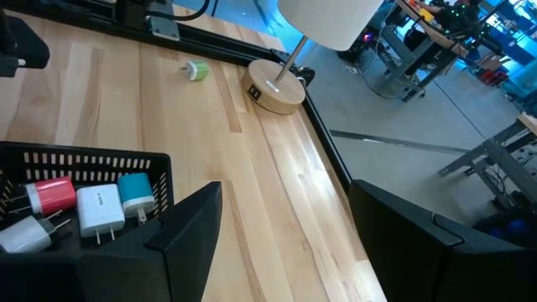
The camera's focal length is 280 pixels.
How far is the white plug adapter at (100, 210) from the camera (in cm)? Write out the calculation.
True span ≈ 4.8 cm
Opposite edges: (97, 186), (103, 233)
Apparent span = √((103 − 97)² + (233 − 186)²) = 47 px
Depth = focal length × true span ÷ apparent span = 280 × 4.8 ÷ 47 = 28.6 cm
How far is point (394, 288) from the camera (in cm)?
7.8
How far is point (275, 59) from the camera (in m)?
0.681
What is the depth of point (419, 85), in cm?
336.5
